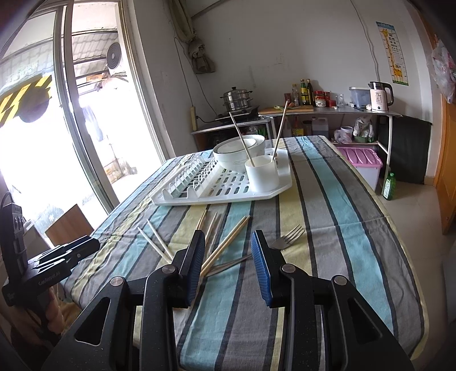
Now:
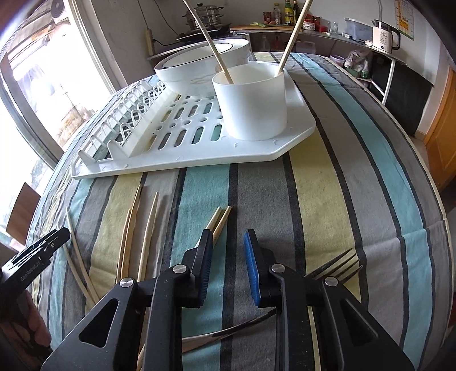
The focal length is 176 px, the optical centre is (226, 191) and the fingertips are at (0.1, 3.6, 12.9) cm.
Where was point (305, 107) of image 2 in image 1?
[290, 175]
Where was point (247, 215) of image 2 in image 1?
[256, 219]
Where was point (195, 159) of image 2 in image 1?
[234, 198]
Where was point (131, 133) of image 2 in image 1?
[198, 186]
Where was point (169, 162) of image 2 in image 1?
[222, 199]
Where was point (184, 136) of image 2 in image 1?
[230, 191]
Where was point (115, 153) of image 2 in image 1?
[190, 194]
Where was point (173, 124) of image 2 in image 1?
[223, 185]
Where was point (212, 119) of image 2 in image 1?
[244, 183]
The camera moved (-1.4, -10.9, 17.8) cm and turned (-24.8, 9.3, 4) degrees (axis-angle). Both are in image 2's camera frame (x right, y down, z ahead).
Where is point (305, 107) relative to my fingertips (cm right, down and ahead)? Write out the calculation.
In image 1: (290, 175)
Lens distortion: too large to triangulate
Depth by eye ≈ 16.8 cm
Right of the camera ≈ 9.0 cm
Down from the camera ≈ -9.5 cm
From the fingertips = (right, down, depth) - fingertips = (9.0, -9.5, 16.8) - (0.1, 3.6, 12.9) = (8.9, -13.1, 3.9) cm
If I closed now, would that point be between the fingertips? no
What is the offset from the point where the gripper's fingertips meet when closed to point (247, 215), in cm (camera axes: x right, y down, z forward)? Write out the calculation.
In image 1: (256, 219)
Lens distortion: small
Corrected for the turn = (256, 219) rotated by (24.8, -9.3, -4) degrees = (226, 140)
Parallax in y = 140 - 215 = -75 px
Pixels from centre = 140 - 191 = -51 px
Depth = (focal length · move down - pixels from centre · move ahead) / parallax = (176 · (-10.9) - (-51) · 17.8) / (-75) = (-1918.4 - (-907.8)) / (-75) = -1010.6 / (-75) = 13.5 cm
Right of the camera = (x - centre x) · depth / focal length = (247 - 226) · 13.5 / 176 = 1.6 cm
Down from the camera = (y - centre y) · depth / focal length = (215 - 191) · 13.5 / 176 = 1.8 cm
From the fingertips = (right, down, depth) - fingertips = (1.6, 1.8, 13.5) - (0.1, 3.6, 12.9) = (1.5, -1.8, 0.6) cm
If I closed now, would that point be between the fingertips? maybe
